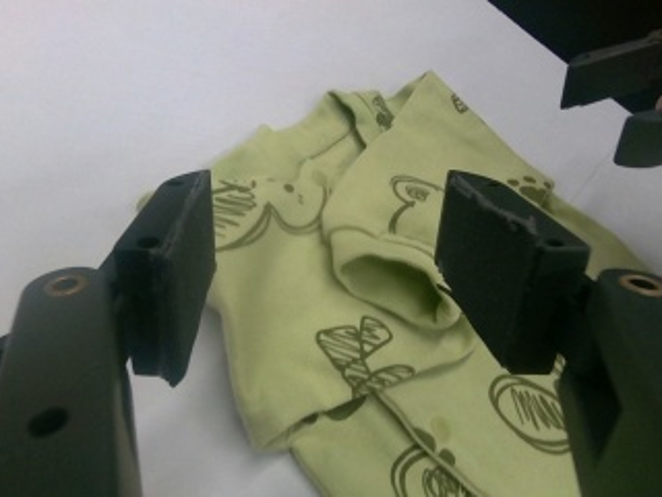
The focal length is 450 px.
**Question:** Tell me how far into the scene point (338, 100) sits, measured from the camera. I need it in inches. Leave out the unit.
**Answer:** 10.6

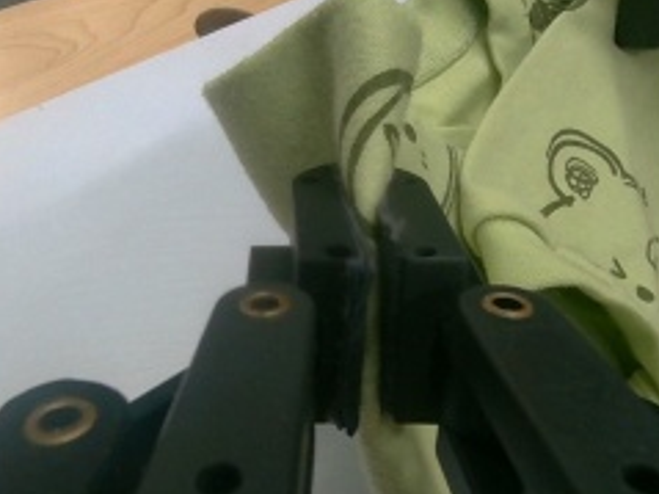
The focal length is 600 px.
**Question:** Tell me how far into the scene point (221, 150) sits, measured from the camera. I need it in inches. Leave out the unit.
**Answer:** 11.4

